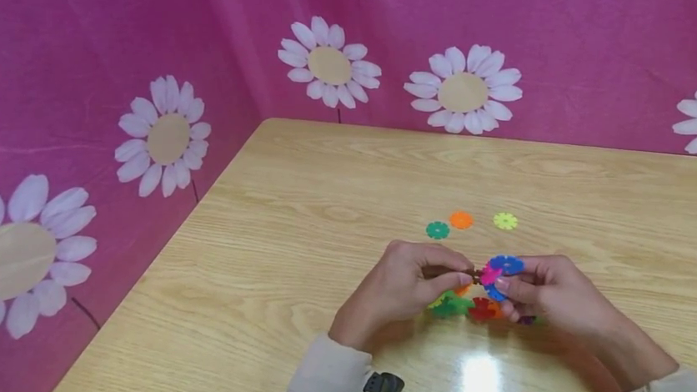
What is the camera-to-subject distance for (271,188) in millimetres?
696

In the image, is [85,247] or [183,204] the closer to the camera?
[85,247]

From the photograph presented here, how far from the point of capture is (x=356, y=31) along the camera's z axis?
61.2 cm

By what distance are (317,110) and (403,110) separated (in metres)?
0.172

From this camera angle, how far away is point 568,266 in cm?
41.8

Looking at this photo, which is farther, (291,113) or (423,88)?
(291,113)

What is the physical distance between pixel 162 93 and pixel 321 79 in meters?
0.280

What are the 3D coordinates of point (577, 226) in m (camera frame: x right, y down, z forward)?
(0.314, 0.046, 0.564)

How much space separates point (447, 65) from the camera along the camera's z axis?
620 millimetres

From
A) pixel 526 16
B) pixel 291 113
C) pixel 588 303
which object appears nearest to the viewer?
pixel 588 303

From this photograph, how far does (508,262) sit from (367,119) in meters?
0.447

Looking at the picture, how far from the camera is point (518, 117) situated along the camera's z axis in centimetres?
66.4

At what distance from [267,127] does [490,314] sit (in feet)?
1.784

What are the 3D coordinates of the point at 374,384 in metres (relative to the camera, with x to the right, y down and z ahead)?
(0.025, 0.192, 0.403)

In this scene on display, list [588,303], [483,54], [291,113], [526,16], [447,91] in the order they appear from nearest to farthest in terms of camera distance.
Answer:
[588,303] → [526,16] → [483,54] → [447,91] → [291,113]

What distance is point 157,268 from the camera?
0.612 meters

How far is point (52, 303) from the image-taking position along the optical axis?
46.0 centimetres

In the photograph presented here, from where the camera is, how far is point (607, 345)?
0.376m

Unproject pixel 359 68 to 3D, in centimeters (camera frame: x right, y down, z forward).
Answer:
(1.9, -23.3, 67.1)

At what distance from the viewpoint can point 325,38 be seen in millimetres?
652

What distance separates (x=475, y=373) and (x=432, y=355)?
49 millimetres

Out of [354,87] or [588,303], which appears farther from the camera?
[354,87]

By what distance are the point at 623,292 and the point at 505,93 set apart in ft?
1.133
